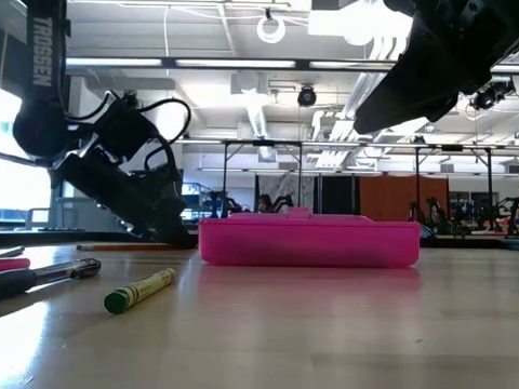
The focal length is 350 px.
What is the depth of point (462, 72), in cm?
23.1
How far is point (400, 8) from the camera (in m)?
0.30
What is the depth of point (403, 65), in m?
0.25
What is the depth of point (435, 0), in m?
0.27
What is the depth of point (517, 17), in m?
0.18
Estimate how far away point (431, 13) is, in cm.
28.3
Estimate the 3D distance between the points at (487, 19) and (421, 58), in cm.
4.9
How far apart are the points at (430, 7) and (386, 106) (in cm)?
9.4
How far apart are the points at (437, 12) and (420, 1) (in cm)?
1.6
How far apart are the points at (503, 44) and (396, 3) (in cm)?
13.2
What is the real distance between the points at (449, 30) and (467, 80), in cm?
3.4
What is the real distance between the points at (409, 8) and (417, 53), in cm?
7.2
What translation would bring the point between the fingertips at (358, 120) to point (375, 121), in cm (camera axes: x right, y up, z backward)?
1.6, 0.1, -0.8
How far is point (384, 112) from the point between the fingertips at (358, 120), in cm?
2.6
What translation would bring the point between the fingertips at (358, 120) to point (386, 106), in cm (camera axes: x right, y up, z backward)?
1.6, 0.6, 2.2
